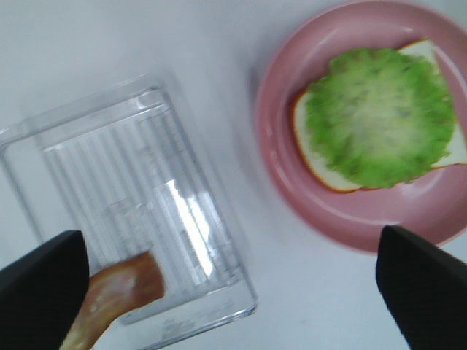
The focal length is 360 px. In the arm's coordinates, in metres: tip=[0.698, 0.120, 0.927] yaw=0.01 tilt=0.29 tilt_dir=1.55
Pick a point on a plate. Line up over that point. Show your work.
Plate: at (428, 205)
Spot straight below the gripper: (225, 179)
Offset right in the picture ≈ 0.177 m
Offset up in the picture ≈ -0.019 m
Picture right, in the arm's axes = (cos(yaw), sin(yaw)) = (cos(0.01), sin(0.01)) = (1.000, 0.010)
Picture up, in the arm's axes = (-sin(yaw), cos(yaw)) = (-0.010, 1.000)
Move = offset right · picture right + offset up · picture up = 0.177 · (1.000, 0.010) + (-0.019) · (-0.010, 1.000) = (0.177, -0.017) m
New position = tip + move = (0.698, 0.120) + (0.177, -0.017) = (0.875, 0.103) m
Length of the move = √(0.177² + (-0.017)²) = 0.178 m
Lined up to begin with (within 0.02 m)? 0.178 ≥ 0.02, so no
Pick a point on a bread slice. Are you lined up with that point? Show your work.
Bread slice: at (331, 179)
Spot straight below the gripper: (225, 179)
Offset right in the picture ≈ 0.087 m
Offset up in the picture ≈ 0.005 m
Picture right, in the arm's axes = (cos(yaw), sin(yaw)) = (cos(0.01), sin(0.01)) = (1.000, 0.010)
Picture up, in the arm's axes = (-sin(yaw), cos(yaw)) = (-0.010, 1.000)
Move = offset right · picture right + offset up · picture up = 0.087 · (1.000, 0.010) + 0.005 · (-0.010, 1.000) = (0.087, 0.006) m
New position = tip + move = (0.698, 0.120) + (0.087, 0.006) = (0.785, 0.126) m
Length of the move = √(0.087² + 0.006²) = 0.087 m
Lined up (within 0.02 m)? 0.087 ≥ 0.02, so no
